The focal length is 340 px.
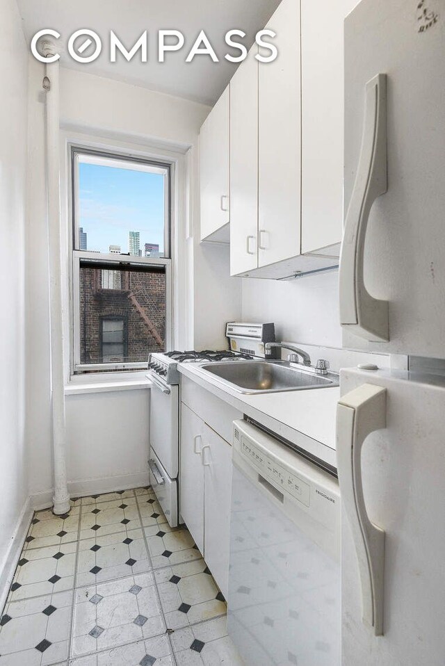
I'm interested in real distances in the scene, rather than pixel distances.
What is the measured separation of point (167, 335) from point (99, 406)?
29.3 inches

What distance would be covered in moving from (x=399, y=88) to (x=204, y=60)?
2.23 m

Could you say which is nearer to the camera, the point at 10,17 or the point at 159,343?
the point at 10,17

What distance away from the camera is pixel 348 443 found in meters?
0.49

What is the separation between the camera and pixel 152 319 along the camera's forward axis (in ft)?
8.87

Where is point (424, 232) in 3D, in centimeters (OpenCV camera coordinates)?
(26, -13, 43)

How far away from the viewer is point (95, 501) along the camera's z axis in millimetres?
2299

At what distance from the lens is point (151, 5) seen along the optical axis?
179 cm

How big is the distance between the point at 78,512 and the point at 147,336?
1.28m

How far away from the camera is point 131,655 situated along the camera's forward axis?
1.23 metres

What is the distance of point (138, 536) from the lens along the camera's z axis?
1911 millimetres

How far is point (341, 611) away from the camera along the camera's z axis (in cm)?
59

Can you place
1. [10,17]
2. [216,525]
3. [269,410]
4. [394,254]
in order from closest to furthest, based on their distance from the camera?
1. [394,254]
2. [269,410]
3. [216,525]
4. [10,17]

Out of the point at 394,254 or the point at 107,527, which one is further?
the point at 107,527

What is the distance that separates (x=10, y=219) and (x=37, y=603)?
1.78 metres

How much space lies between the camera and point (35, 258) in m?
2.15

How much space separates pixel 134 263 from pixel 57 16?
145cm

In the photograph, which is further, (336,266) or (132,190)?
(132,190)

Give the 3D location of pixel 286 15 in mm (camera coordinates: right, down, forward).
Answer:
(258, -1287, 1371)

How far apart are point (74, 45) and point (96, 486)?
2.87m

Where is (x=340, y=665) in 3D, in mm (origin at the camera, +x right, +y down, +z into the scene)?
(229, 645, 656)

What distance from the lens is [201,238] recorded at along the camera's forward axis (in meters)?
2.52

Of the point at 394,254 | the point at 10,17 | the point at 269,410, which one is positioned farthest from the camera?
the point at 10,17
